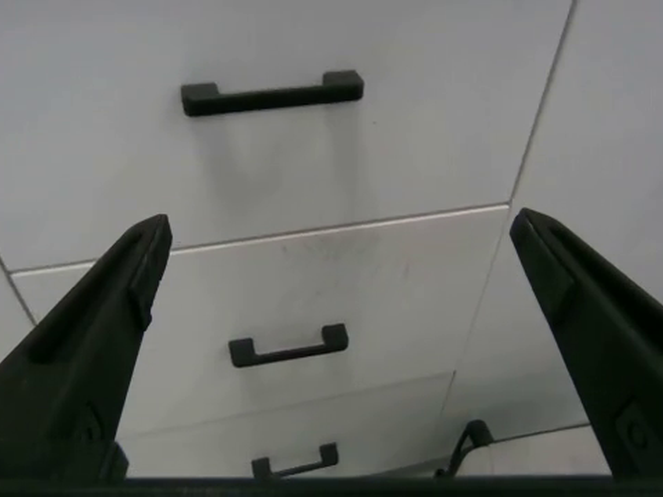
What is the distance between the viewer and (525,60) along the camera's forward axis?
0.976ft

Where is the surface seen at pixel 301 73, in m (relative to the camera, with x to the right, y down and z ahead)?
(-0.018, -0.102, 0.264)

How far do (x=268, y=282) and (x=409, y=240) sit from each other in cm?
11.8

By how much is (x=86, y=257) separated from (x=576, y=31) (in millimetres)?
355

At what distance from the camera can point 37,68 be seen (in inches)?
8.88

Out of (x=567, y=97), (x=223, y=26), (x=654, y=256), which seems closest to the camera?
(x=223, y=26)

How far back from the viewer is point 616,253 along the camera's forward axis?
448mm

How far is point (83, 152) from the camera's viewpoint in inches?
10.11

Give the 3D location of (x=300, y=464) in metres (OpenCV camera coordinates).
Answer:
(-0.039, 0.265, 0.547)

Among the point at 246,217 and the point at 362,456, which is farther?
the point at 362,456

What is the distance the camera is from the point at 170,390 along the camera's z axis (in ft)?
1.320

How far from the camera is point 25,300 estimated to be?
309mm

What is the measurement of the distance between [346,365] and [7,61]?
35.6cm

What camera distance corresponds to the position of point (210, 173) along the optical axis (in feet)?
0.941

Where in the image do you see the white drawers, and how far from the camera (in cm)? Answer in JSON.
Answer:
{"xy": [285, 164], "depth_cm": 29.8}

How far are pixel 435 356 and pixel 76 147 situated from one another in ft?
1.248

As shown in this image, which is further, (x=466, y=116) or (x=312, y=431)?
(x=312, y=431)

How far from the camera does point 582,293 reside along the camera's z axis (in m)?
0.101
